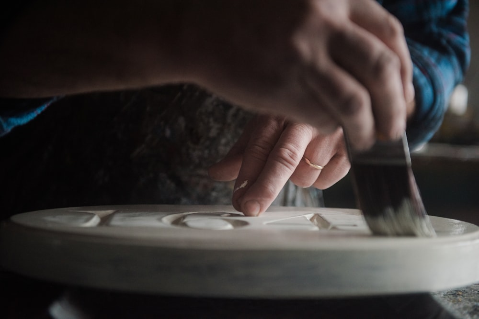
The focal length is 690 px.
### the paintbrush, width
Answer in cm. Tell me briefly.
In reality, the paintbrush is 4.3cm wide.

